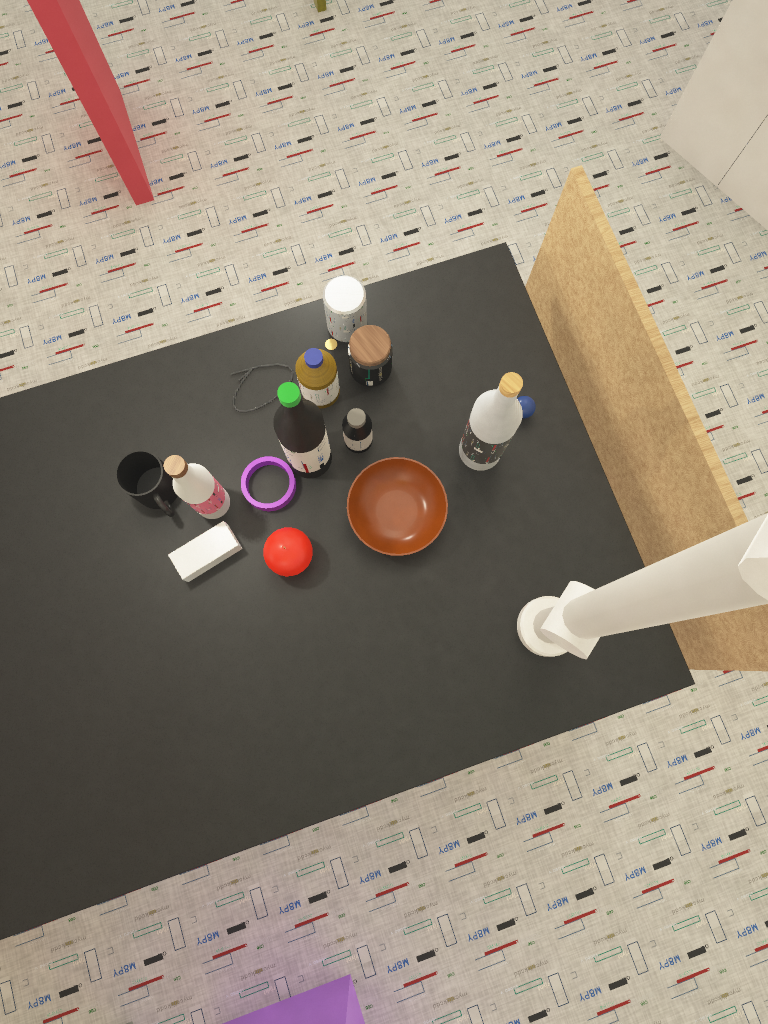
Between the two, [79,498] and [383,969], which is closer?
[79,498]

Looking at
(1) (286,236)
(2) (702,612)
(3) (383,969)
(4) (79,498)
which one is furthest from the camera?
(1) (286,236)

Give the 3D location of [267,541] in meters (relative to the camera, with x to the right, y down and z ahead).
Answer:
(-0.191, 0.048, 1.120)

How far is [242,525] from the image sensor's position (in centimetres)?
118.5

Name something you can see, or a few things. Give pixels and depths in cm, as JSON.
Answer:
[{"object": "bowl", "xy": [397, 506], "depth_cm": 119.0}]

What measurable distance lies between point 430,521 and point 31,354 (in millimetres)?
1670

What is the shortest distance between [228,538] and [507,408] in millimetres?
506

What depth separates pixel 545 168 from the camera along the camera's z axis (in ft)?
7.728

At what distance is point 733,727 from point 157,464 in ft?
5.726

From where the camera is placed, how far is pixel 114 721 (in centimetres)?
111.4

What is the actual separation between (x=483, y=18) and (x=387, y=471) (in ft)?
7.207

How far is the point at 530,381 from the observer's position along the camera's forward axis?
1247 mm

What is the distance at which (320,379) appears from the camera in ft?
3.703

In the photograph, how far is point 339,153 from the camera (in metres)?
2.363

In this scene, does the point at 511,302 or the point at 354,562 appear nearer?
the point at 354,562

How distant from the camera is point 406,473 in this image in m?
1.189

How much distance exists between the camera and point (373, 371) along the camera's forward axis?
1.172 metres

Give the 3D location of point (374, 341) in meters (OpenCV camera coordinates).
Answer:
(-0.016, -0.289, 1.154)
